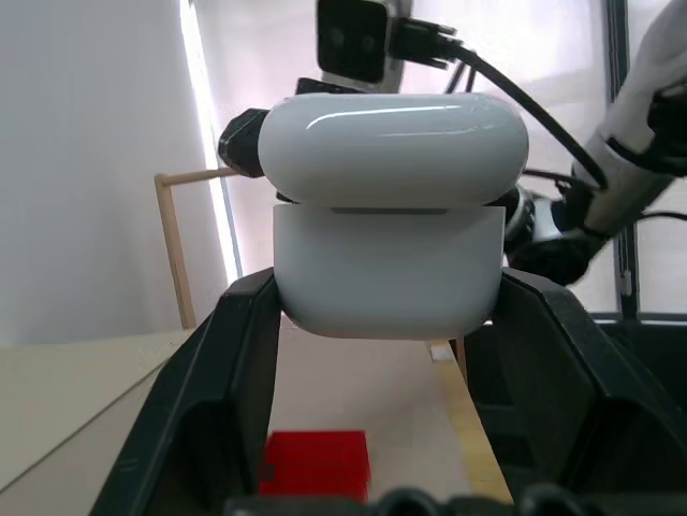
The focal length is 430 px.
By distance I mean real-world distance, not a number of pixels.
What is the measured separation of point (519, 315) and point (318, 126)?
0.05m

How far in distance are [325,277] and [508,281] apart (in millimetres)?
39

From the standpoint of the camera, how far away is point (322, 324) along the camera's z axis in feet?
0.30

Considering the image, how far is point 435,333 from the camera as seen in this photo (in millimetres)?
91

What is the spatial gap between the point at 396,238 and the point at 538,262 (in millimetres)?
300

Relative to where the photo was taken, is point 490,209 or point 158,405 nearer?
point 158,405

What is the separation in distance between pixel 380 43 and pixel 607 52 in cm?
127.5

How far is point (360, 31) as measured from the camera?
0.20 m

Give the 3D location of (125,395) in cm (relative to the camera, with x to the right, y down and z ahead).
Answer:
(-26.8, 17.0, 52.2)

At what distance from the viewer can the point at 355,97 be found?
78 millimetres

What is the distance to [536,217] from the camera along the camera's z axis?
0.35 m

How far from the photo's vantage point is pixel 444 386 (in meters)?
0.44

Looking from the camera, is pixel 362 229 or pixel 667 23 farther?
pixel 667 23

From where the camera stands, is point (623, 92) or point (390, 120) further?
point (623, 92)

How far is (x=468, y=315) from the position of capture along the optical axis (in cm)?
8.9

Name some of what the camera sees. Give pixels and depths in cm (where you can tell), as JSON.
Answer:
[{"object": "case", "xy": [392, 214], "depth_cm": 8.7}, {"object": "tray", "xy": [317, 461]}]

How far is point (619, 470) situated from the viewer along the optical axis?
6.3 cm

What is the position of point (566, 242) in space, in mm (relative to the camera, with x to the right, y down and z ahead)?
(185, -14, 343)
